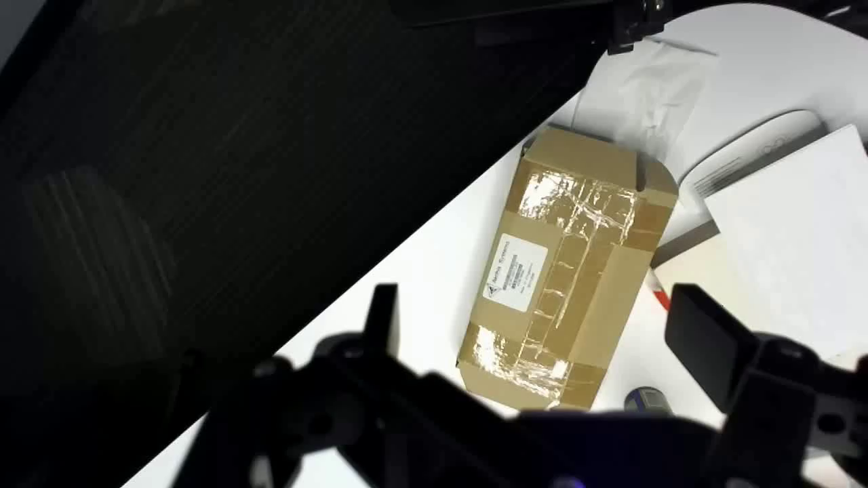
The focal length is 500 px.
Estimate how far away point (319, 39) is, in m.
1.207
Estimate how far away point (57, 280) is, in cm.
151.7
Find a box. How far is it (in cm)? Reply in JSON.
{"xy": [588, 200], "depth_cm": 48.2}
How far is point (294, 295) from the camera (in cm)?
142.2
